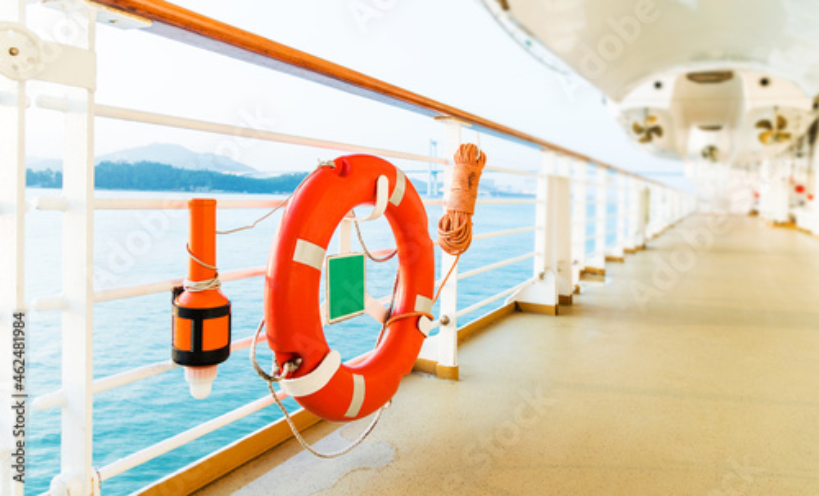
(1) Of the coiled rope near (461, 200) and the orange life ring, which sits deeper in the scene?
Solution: coiled rope
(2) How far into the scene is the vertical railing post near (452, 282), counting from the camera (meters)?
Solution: 2.93
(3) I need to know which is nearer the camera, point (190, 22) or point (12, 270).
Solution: point (12, 270)
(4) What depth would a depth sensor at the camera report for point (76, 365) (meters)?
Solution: 1.55
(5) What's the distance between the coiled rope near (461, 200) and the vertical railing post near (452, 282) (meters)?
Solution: 0.49
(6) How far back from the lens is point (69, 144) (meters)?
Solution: 1.54
